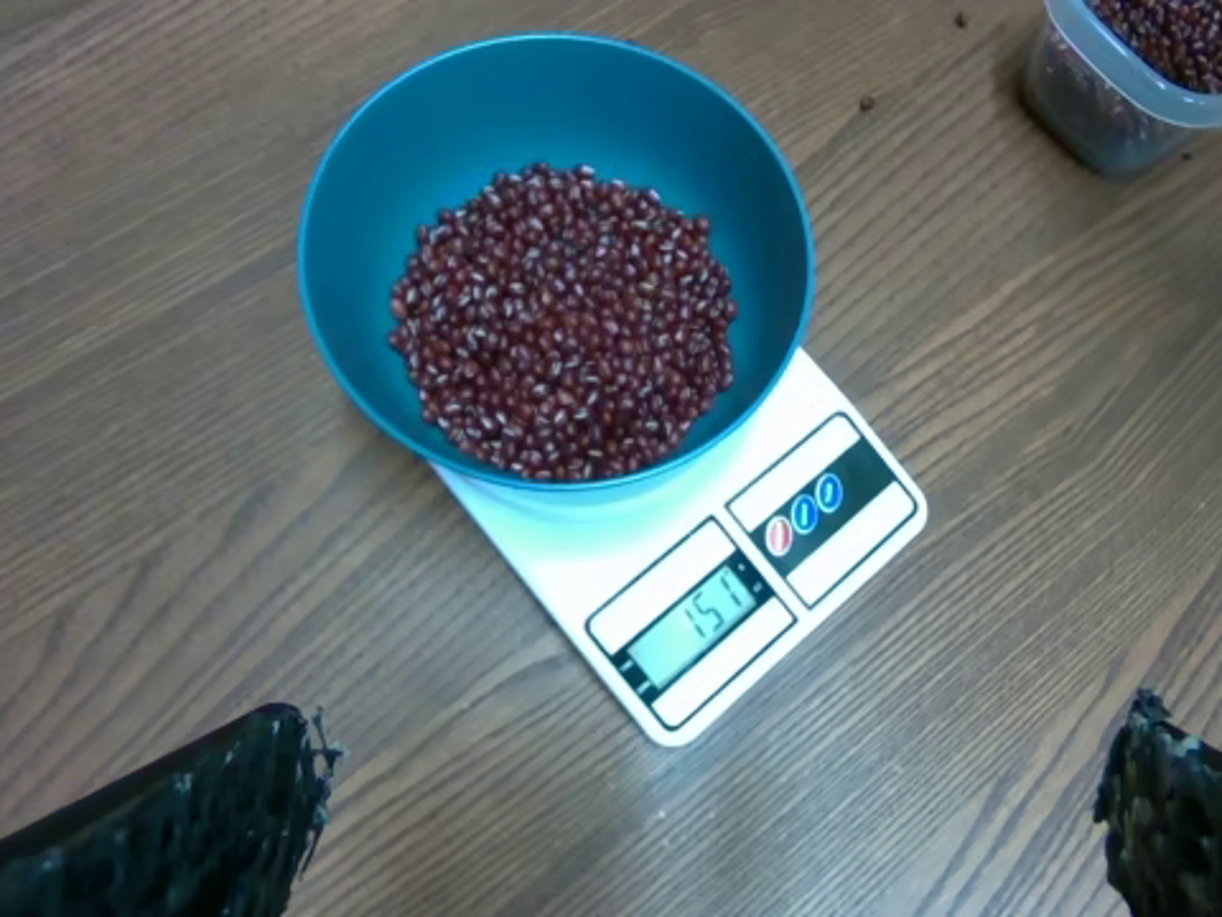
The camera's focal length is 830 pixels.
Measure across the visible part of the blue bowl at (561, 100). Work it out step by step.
Actual span ≈ 16.6 cm
Opposite edges: (299, 262), (813, 262)
Apparent span = 813 − 299 = 514 px
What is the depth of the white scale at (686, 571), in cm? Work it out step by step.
Actual span ≈ 15.1 cm
Opposite edges: (550, 615), (836, 389)
Apparent span = √((836 − 550)² + (615 − 389)²) = 365 px
Depth = focal length × actual span ÷ apparent span = 830 × 15.1 ÷ 365 = 34.3 cm
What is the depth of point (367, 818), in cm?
30.7
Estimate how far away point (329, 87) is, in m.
0.391
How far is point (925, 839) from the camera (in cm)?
33.2
